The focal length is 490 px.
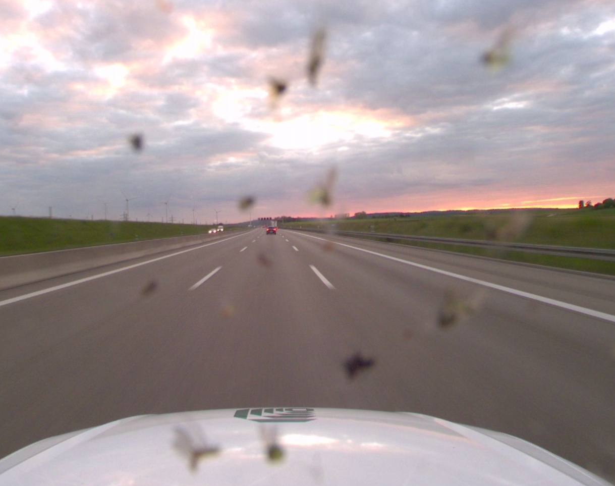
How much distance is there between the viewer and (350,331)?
7048mm

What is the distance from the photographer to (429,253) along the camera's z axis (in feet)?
79.8

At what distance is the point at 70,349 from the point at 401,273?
427 inches

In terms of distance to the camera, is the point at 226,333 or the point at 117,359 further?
the point at 226,333

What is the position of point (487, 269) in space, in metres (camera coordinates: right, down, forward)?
(5.61, 0.80, 16.05)

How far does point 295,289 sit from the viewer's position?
11.5 m

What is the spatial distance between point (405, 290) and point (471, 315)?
3130mm

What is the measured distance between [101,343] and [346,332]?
10.9ft

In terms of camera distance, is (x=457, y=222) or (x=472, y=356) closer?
(x=472, y=356)

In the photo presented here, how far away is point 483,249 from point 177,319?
57.7ft

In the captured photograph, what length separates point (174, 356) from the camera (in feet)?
18.7

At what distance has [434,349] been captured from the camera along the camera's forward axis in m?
6.06

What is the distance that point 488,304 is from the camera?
940cm

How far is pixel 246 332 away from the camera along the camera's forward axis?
6.95 meters

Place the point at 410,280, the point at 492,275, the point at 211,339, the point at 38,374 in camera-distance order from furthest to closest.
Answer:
1. the point at 492,275
2. the point at 410,280
3. the point at 211,339
4. the point at 38,374

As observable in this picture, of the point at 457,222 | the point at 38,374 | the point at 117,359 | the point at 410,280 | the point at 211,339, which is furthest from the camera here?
the point at 457,222

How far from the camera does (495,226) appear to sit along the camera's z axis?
27.7 meters

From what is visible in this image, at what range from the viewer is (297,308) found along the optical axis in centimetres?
897

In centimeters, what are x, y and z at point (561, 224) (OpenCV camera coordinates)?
(1032, -78, 2110)

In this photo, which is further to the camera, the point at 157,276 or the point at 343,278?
the point at 157,276

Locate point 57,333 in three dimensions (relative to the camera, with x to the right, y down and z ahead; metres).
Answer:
(-3.62, 1.29, 6.84)

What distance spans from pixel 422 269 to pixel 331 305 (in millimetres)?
7859

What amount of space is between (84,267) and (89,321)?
1023cm
